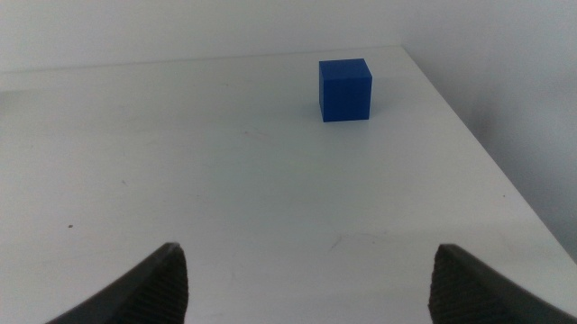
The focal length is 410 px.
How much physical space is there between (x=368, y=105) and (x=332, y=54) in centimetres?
20.6

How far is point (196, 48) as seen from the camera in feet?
2.033

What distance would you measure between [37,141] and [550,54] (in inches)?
23.65

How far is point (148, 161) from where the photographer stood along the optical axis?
407 mm

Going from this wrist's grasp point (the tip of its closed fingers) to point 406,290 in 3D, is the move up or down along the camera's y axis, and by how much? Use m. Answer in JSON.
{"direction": "down", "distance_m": 0.050}

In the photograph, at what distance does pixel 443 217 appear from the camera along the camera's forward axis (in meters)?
0.319

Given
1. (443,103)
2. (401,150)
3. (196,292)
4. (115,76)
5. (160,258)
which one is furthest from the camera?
(115,76)

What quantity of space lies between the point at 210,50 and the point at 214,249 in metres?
0.400

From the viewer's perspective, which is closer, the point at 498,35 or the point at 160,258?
the point at 160,258

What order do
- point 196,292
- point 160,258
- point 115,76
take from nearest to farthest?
1. point 160,258
2. point 196,292
3. point 115,76

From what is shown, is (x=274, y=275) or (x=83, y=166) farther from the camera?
(x=83, y=166)

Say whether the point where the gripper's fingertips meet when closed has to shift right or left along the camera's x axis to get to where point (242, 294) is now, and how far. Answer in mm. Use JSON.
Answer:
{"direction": "left", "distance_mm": 34}

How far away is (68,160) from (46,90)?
0.209m

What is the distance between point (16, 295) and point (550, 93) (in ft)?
1.889

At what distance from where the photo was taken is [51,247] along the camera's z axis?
1.039 ft

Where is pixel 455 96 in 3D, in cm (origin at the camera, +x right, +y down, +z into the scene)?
(28.8, -11.2, 68.1)

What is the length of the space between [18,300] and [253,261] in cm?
16.2

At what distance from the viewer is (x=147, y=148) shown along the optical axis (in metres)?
0.428

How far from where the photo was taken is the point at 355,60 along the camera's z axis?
0.460 metres

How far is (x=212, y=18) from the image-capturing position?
0.595m

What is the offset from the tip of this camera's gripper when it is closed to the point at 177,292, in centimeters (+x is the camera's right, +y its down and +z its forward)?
(-3.5, 0.2, -1.1)

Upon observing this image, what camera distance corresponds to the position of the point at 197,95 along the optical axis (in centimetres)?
52.4

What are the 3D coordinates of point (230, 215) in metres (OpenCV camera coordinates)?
(-0.043, 0.042, 0.335)

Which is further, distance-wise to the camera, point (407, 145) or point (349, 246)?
point (407, 145)

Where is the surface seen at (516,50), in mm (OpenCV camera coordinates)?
(317, -154, 554)

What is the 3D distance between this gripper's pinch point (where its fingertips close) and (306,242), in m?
0.189

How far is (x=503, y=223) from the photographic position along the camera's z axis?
30.9 centimetres
